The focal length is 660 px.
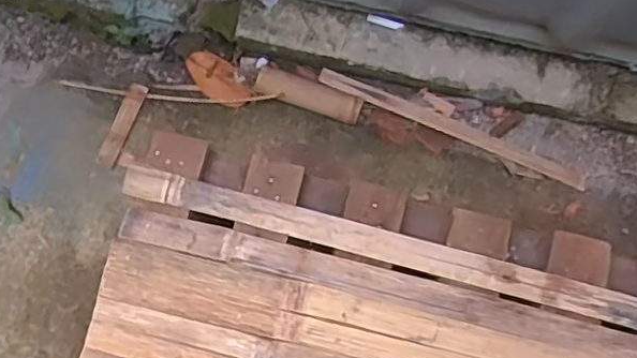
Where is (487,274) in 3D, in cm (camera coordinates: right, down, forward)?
(16.6, 9.4, 67.1)

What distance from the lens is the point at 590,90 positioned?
1120 mm

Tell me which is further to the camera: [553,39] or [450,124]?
[450,124]

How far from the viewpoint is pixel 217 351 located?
64.5 cm

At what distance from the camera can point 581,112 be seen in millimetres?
1128

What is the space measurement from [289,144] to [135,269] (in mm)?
519

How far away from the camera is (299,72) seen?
115.5cm

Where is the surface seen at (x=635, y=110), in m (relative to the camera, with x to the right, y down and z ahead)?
(0.523, -0.114, 1.130)

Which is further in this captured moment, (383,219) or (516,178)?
(516,178)

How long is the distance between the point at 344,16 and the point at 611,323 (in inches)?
25.57

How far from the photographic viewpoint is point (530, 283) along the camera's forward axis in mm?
674

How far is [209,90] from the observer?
1151mm

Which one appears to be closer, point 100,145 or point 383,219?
point 383,219

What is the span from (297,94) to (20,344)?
614 mm

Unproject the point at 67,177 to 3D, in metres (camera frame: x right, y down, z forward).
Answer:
(-0.428, -0.002, 1.105)

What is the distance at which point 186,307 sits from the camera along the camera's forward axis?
654 millimetres

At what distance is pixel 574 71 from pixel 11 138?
0.957 meters

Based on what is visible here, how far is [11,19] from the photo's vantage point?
3.794 feet

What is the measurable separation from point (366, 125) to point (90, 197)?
0.486 metres

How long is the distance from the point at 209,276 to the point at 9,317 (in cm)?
58.6

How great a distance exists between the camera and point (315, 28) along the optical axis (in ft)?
3.630

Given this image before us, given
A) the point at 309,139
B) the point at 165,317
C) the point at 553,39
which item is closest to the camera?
the point at 165,317

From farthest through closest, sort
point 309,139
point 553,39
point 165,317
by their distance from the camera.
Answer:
point 309,139 → point 553,39 → point 165,317
